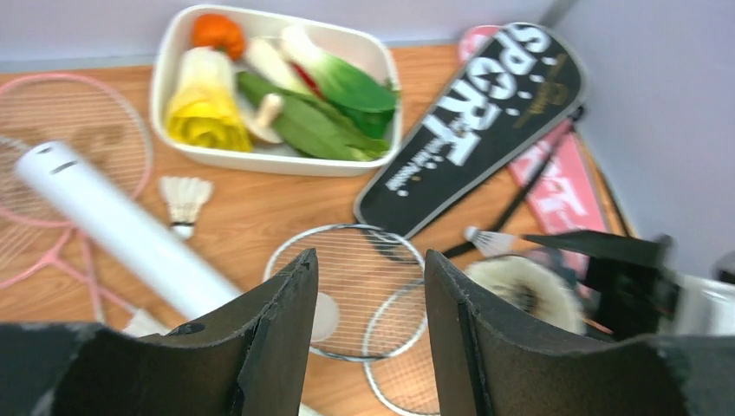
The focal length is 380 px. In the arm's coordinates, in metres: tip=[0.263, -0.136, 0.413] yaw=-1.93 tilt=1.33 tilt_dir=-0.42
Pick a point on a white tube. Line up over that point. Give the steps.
White tube: at (121, 225)
Spot straight below the gripper: (296, 345)
Error right in the image ≈ -0.223 m
Error up in the image ≈ 0.120 m
Image right, in the arm's axes = (cos(yaw), sin(yaw)) = (cos(-1.93), sin(-1.93)) = (-0.352, -0.936)
Image up, in the arm's axes = (-sin(yaw), cos(yaw)) = (0.936, -0.352)
Move = error right × image right + error up × image up = -0.223 × (-0.352, -0.936) + 0.120 × (0.936, -0.352) = (0.191, 0.166) m
New position = tip + move = (0.263, -0.136) + (0.191, 0.166) = (0.454, 0.030) m
Length of the move = √(0.191² + 0.166²) = 0.253 m
Lined up before moving (within 0.02 m)? 0.253 ≥ 0.02, so no
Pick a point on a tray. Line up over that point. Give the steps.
Tray: at (261, 161)
Spot straight below the gripper: (296, 345)
Error right in the image ≈ -0.077 m
Error up in the image ≈ 0.233 m
Image right, in the arm's axes = (cos(yaw), sin(yaw)) = (cos(-1.93), sin(-1.93)) = (-0.352, -0.936)
Image up, in the arm's axes = (-sin(yaw), cos(yaw)) = (0.936, -0.352)
Move = error right × image right + error up × image up = -0.077 × (-0.352, -0.936) + 0.233 × (0.936, -0.352) = (0.245, -0.010) m
New position = tip + move = (0.263, -0.136) + (0.245, -0.010) = (0.508, -0.146) m
Length of the move = √(0.245² + (-0.010)²) = 0.245 m
Lined up before moving (within 0.02 m)? 0.245 ≥ 0.02, so no
